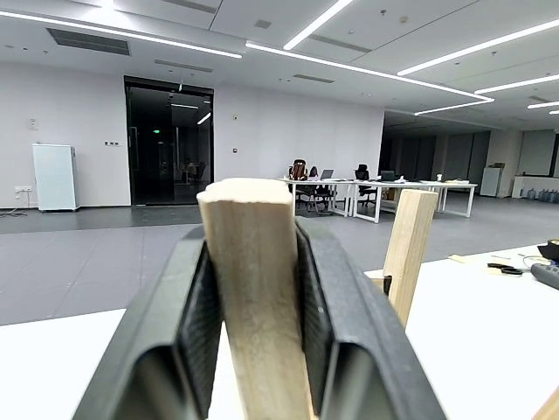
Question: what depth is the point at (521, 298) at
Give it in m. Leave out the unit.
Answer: 0.501

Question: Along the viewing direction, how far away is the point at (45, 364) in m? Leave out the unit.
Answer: 0.291

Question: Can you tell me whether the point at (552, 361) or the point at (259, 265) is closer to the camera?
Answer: point at (259, 265)

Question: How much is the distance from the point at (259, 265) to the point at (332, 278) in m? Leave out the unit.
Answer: 0.020

